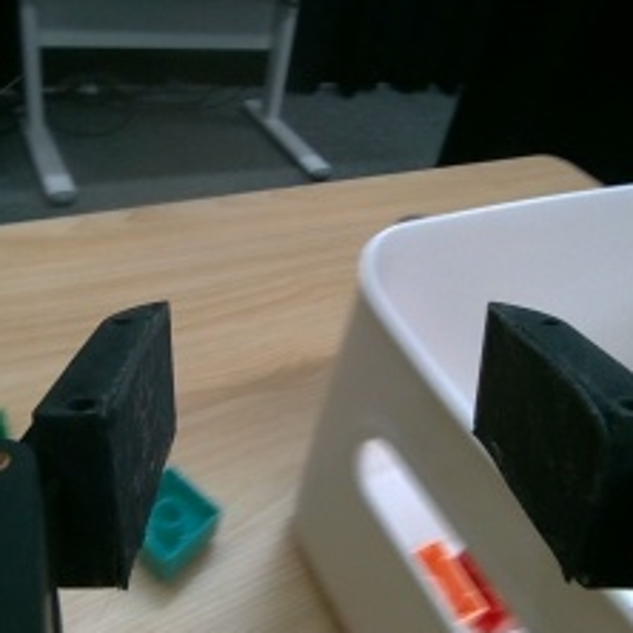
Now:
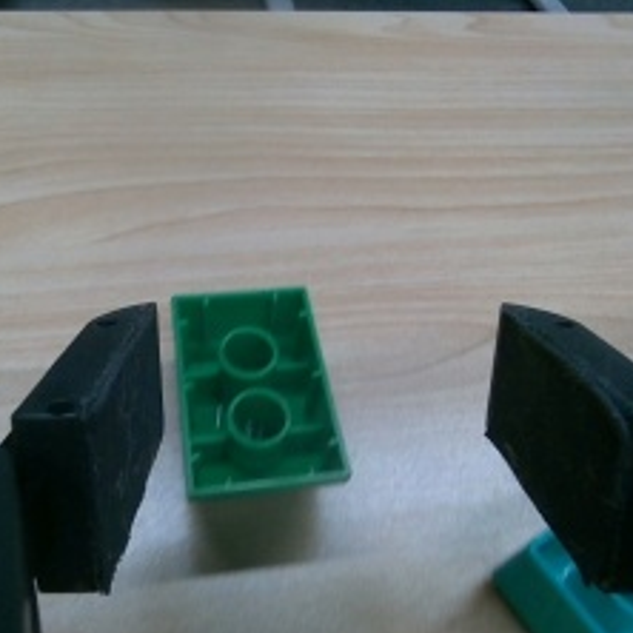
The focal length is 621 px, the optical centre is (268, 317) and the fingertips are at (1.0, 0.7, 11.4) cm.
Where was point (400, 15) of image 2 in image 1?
[83, 217]
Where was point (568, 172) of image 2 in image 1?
[182, 308]
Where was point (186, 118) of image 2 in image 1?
out of view
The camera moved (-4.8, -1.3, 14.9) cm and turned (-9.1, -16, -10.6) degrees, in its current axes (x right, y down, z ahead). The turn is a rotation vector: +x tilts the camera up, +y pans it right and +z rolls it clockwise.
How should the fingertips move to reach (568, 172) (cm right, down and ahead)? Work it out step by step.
Same point in image 1: (182, 308)
Lens distortion: small
Without the rotation = (182, 308) rotated by (9.1, 16, 10.6) degrees = (368, 208)
Disparity in x = 368 - 568 = -200 px
Pixels from centre = 368 - 268 = 100 px
Depth = (focal length × move right - pixels from centre × move ahead) / disparity = (621 × (-4.8) - 100 × 14.9) / (-200) = (-2980.8 - 1490) / (-200) = -4470.8 / (-200) = 22.4 cm
Right of the camera = (x - centre x) × depth / focal length = (568 - 268) × 22.4 / 621 = 10.8 cm
Down from the camera = (y - centre y) × depth / focal length = (172 - 317) × 22.4 / 621 = -5.2 cm
From the fingertips = (right, down, depth) - fingertips = (10.8, -5.2, 22.4) - (1.0, 0.7, 11.4) = (9.8, -5.9, 11.0) cm
Between the fingers? no
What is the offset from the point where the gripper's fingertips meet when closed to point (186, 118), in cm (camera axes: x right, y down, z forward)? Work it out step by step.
Same point in image 1: out of view, so can't triangulate
Depth ≈ 21.8 cm
Right of the camera = (x - centre x) × depth / focal length = (186 - 268) × 21.8 / 621 = -2.9 cm
Down from the camera = (y - centre y) × depth / focal length = (118 - 317) × 21.8 / 621 = -7.0 cm
From the fingertips = (right, down, depth) - fingertips = (-2.9, -7.0, 21.8) - (1.0, 0.7, 11.4) = (-3.9, -7.7, 10.4) cm
Between the fingers? no
